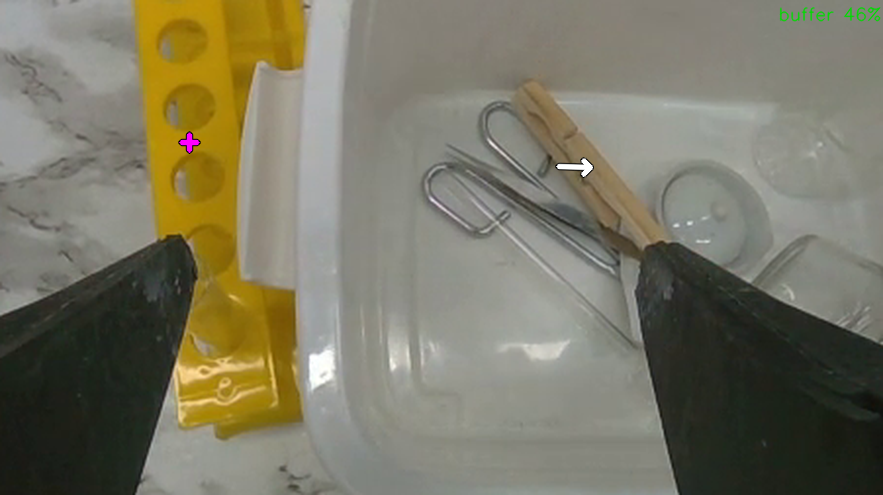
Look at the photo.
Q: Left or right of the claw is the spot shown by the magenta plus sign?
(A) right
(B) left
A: B
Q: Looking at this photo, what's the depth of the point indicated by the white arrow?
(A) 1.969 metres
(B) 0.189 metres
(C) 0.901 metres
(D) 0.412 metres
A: D
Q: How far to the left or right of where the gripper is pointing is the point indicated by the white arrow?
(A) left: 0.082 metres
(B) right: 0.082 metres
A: B
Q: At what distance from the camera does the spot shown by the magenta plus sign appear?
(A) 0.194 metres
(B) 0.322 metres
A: B
